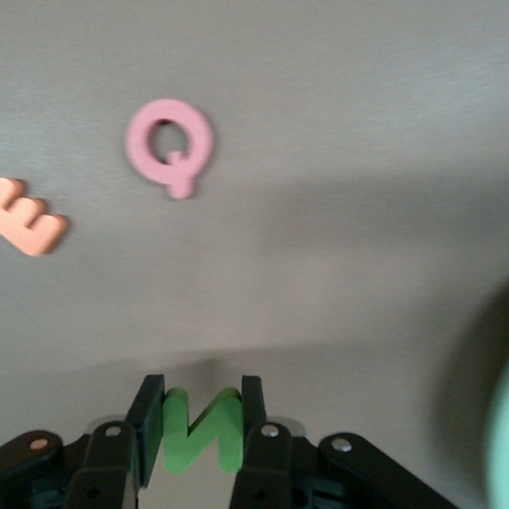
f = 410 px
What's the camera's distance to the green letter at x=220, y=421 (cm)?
The depth is 14.7 cm.
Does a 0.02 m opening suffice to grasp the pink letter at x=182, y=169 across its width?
no
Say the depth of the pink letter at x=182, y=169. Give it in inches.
That's 6.5 in.
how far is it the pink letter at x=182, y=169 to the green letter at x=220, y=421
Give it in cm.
That's roughly 9.7 cm.
